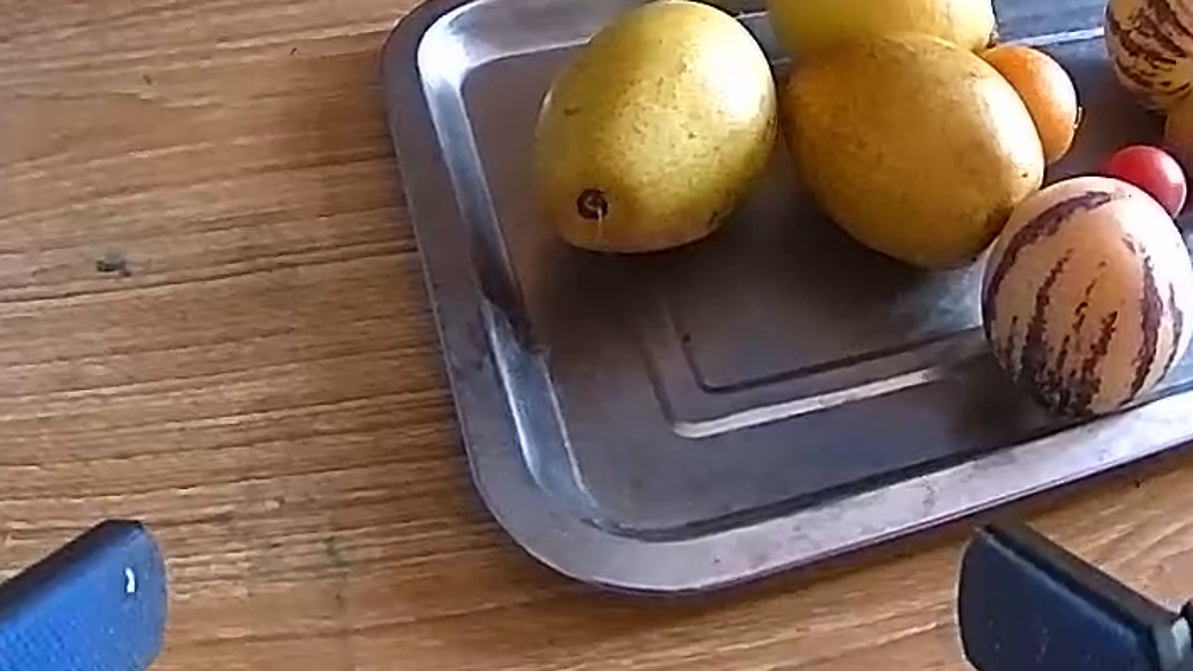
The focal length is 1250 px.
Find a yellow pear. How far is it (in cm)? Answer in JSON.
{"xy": [658, 123], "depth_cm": 26.9}
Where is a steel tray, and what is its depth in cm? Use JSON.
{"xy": [763, 397], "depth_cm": 27.0}
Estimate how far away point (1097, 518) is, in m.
0.244
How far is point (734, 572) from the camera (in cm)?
22.6
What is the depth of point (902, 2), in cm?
30.8
